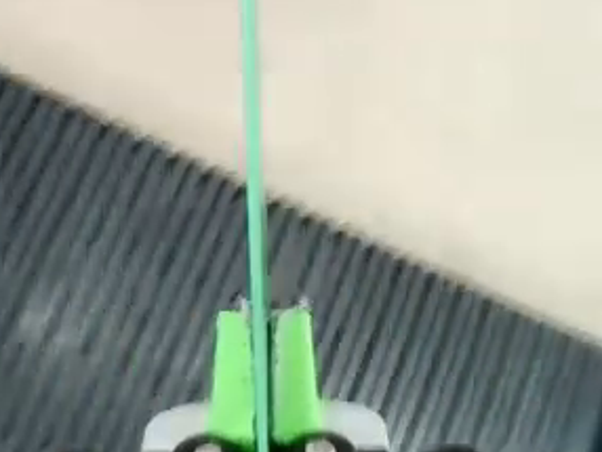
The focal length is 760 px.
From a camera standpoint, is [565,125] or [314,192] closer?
[314,192]

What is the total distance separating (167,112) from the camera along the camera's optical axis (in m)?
0.336

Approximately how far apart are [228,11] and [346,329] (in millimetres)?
157

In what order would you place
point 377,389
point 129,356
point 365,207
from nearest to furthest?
point 129,356, point 377,389, point 365,207

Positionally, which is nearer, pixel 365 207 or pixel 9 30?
pixel 9 30

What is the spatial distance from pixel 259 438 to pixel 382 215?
0.803 ft

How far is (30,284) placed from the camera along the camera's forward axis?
29.2 cm

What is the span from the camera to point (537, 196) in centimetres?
38.7

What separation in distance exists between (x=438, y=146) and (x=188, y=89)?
0.127 m

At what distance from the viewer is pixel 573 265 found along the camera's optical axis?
39.0cm

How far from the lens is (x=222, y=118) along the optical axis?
13.52 inches

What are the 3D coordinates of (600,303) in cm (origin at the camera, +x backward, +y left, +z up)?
(-39.3, -16.3, -4.5)

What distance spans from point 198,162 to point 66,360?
99 millimetres

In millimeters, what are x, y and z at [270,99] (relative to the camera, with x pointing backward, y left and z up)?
(-351, 14, 59)

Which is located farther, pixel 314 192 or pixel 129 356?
pixel 314 192

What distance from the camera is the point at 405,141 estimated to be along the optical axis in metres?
0.369

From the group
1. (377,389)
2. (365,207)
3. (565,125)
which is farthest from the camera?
(565,125)

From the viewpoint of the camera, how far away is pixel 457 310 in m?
0.341

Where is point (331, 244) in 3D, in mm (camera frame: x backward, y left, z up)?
(-328, -13, -8)

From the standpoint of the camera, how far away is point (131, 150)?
310mm

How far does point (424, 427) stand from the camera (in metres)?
0.329

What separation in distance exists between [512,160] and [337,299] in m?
0.129

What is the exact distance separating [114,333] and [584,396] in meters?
0.224
